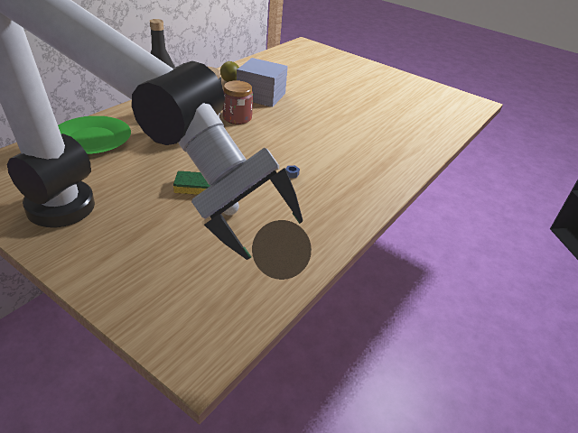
Input: Is the ball near <228, 71> nearer to the camera than the coaster near <281, 249>, or the other way round? Answer in a sentence.
Output: It's the coaster.
Input: Depth-wise, the box near <264, 80> or the surface at <68, 50>: which comes first? Answer in a sentence.
Output: Pretty sure it's the surface at <68, 50>.
Input: how far away is the jar near <237, 102> from the camera in this shot
[m] Answer in a sentence.
Output: The camera is 1.32 m from the jar near <237, 102>.
Input: Which is the far one, the surface at <150, 91> or the surface at <36, 161>? Tell me briefly.
Output: the surface at <36, 161>
Input: dist the coaster near <281, 249> to the surface at <89, 137>, in m? Tell me briefly.
Output: About 0.74 m apart.
